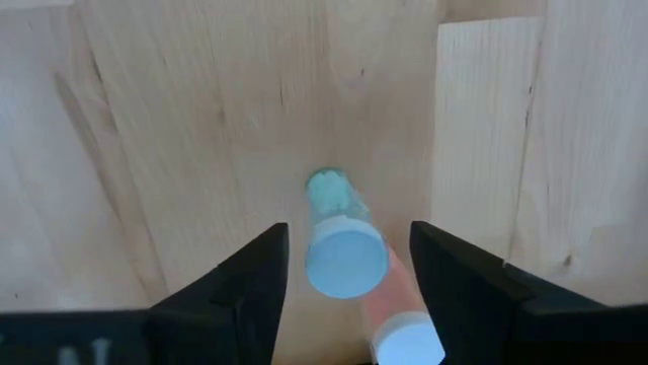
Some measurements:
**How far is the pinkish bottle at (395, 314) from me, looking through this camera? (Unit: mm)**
118 mm

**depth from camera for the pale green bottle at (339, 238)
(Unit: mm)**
93 mm

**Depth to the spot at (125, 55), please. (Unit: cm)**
13.2 cm

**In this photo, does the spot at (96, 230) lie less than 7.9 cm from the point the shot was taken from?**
no

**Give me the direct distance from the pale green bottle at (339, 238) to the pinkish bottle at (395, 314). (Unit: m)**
0.046 m

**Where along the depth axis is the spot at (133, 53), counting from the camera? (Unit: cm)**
13.2 cm

